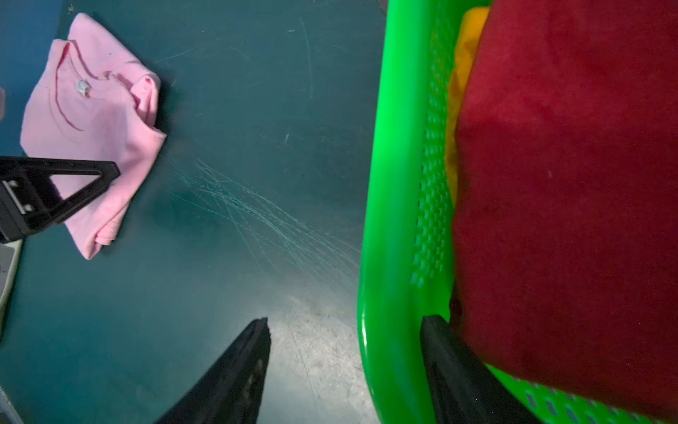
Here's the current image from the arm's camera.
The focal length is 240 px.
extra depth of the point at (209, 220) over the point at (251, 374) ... 17.8 centimeters
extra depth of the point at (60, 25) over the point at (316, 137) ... 22.7 centimeters
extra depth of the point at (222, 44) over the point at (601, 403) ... 16.7 centimeters
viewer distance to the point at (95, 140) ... 32.4 centimeters
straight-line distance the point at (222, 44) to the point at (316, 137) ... 17.6 centimeters
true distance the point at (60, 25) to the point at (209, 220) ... 54.2 centimeters
